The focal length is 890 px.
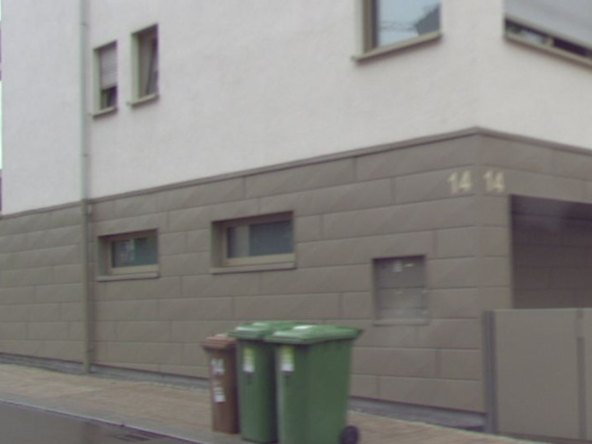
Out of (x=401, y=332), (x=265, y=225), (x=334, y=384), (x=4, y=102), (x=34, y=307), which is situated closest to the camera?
(x=334, y=384)

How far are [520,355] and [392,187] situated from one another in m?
2.41

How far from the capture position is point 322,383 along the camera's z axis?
25.1ft

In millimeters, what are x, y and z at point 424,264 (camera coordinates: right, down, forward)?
(1344, 427, 9300)

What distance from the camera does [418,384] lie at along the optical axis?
9157 millimetres

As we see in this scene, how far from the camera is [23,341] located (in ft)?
54.5

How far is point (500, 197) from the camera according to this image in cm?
887

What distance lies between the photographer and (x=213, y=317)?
12.3 m

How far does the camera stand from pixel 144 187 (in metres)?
13.6

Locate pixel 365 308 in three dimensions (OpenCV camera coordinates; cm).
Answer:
(77, 92, 988)

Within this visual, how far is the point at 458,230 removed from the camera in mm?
8839

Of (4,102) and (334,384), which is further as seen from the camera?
(4,102)

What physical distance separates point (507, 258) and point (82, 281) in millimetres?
7923

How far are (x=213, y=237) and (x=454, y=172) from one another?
4.38 meters

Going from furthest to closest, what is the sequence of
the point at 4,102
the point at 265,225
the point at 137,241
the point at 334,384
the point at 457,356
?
the point at 4,102, the point at 137,241, the point at 265,225, the point at 457,356, the point at 334,384

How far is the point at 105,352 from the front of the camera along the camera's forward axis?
14411mm

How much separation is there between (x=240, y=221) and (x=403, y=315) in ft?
10.1

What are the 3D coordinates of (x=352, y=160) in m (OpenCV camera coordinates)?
(0.65, -0.67, 10.14)

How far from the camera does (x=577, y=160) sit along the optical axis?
9767 mm

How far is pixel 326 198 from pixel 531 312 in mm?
3170

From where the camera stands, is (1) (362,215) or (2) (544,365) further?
(1) (362,215)

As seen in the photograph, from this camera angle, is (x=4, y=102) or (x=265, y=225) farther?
(x=4, y=102)

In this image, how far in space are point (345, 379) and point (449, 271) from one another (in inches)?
69.8
